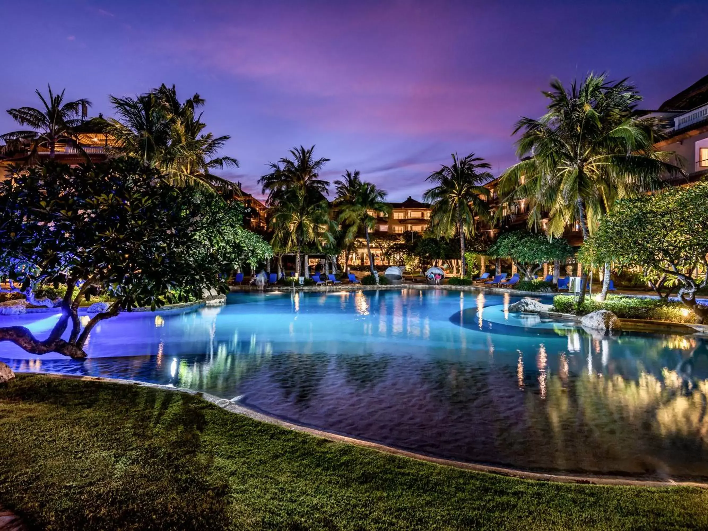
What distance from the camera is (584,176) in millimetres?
16190

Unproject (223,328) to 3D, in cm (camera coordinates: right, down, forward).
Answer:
(-443, 212, 1445)

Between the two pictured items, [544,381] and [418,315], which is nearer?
[544,381]

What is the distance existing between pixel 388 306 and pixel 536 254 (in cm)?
1302

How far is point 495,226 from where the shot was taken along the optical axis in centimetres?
4304

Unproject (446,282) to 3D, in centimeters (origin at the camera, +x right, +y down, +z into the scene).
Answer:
(714, 132, 3385)

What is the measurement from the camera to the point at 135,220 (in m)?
5.64

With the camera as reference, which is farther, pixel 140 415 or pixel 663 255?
pixel 663 255

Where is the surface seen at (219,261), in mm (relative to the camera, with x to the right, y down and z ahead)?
(-2224, -58, 7028)

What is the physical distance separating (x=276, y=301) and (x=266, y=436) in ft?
63.4

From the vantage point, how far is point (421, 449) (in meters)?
5.19

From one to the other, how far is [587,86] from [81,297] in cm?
1764

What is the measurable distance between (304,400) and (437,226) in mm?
30140

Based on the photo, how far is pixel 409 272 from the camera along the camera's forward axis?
164 feet

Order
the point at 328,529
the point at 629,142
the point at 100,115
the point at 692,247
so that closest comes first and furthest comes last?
the point at 328,529 < the point at 692,247 < the point at 629,142 < the point at 100,115

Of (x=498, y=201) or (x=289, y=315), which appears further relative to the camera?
(x=498, y=201)

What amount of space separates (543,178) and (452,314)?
22.4ft

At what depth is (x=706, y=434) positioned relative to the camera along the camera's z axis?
5725 mm

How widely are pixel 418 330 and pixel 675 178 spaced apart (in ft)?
69.2

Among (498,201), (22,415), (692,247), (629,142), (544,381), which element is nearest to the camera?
(22,415)

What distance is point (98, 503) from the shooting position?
328 cm

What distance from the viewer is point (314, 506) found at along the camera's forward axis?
3.35 meters

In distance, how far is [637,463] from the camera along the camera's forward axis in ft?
16.0
